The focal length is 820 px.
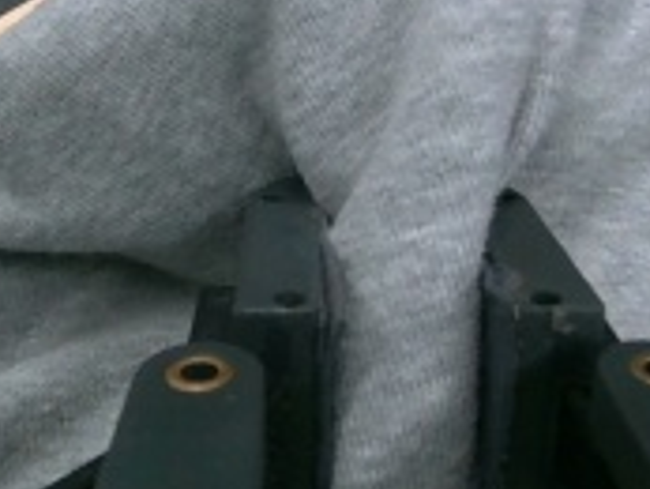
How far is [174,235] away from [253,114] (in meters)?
0.02

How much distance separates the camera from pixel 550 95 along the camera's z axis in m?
0.10

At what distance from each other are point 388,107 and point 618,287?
0.04m

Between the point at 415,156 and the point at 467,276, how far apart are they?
0.047 ft

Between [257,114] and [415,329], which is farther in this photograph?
[257,114]

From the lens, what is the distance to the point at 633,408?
0.07m

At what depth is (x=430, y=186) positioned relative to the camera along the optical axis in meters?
0.09

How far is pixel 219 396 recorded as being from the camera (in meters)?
0.07

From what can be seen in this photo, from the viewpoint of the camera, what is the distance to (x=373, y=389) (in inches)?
3.38

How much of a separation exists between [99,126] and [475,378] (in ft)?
0.19

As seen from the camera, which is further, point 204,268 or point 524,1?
point 204,268

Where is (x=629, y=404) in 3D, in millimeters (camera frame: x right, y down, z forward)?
(25, 13, 68)

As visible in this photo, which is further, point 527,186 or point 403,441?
point 527,186

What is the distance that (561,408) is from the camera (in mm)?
79

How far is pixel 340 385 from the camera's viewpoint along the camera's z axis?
0.288 ft

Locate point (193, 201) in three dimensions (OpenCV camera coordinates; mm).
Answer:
(-18, -6, 113)

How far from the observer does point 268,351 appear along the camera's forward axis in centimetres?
7.8

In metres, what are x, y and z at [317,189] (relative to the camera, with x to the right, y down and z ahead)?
(-0.001, -0.007, 0.101)

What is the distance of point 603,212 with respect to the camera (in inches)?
4.45

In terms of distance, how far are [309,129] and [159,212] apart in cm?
2.8

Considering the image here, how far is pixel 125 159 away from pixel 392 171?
4.0 centimetres
